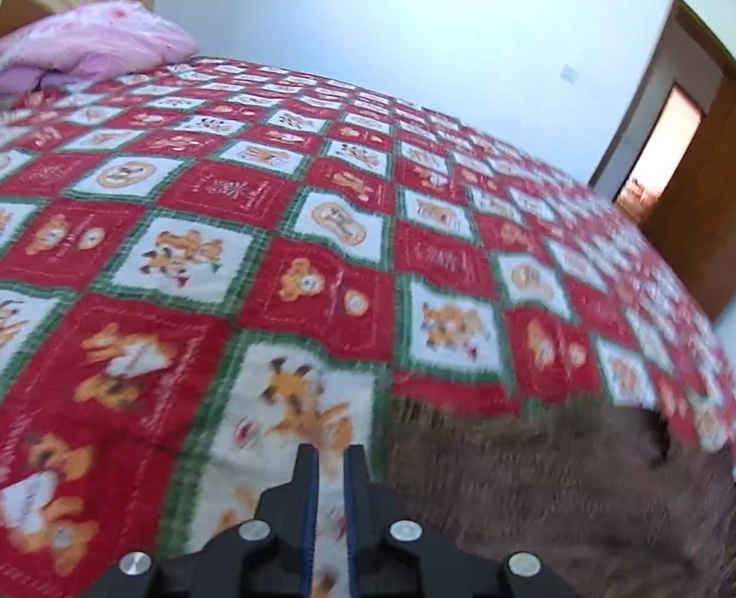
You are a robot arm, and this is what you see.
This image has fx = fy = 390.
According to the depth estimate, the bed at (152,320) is 7 in from the camera.
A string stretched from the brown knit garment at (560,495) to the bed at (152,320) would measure 9 in.
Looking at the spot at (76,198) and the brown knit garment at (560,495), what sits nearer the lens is the brown knit garment at (560,495).
